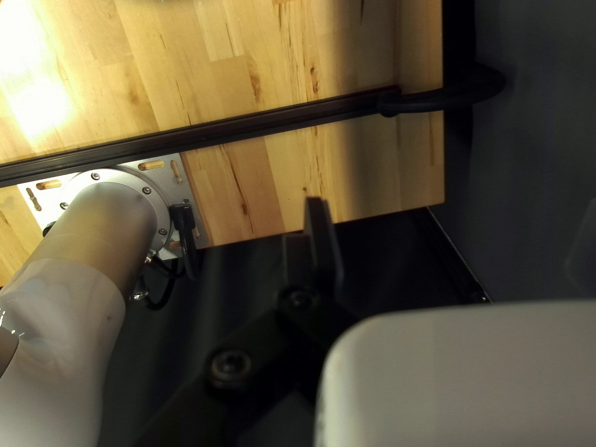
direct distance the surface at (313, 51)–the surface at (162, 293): 34.6 centimetres
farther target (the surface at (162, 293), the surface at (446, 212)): the surface at (446, 212)
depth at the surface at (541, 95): 45.3 centimetres
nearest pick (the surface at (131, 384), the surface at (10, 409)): the surface at (10, 409)
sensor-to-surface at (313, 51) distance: 42.8 centimetres
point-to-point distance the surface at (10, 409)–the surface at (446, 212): 63.6 centimetres
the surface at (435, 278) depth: 68.4 centimetres
